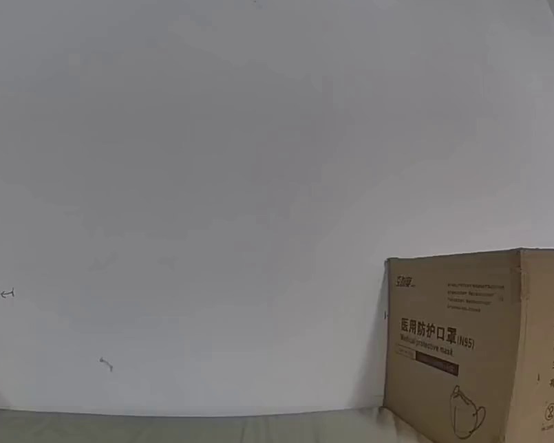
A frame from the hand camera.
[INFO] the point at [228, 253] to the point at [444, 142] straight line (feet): 3.1
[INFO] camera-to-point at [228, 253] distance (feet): 3.9
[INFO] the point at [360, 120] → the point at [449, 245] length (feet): 1.8
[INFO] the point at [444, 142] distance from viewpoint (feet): 4.8
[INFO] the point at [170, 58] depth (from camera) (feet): 4.1
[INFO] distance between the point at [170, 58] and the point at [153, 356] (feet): 3.3
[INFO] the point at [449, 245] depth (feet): 4.6
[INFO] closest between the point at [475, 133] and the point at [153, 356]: point at [153, 356]
